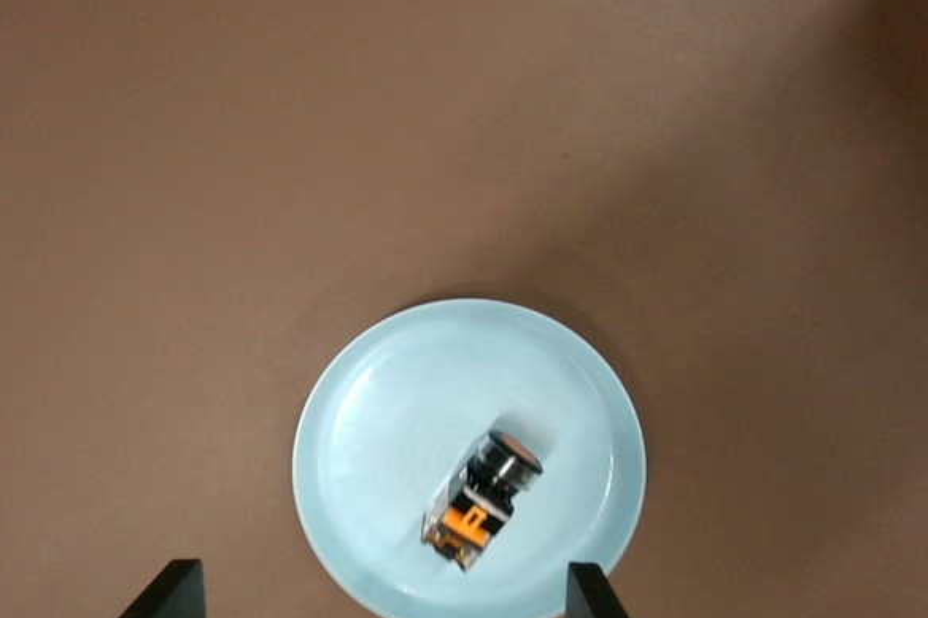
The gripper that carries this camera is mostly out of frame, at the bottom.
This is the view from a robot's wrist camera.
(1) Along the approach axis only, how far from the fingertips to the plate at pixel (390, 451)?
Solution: 170 millimeters.
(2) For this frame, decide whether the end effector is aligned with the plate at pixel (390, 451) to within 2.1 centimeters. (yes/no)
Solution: Yes.
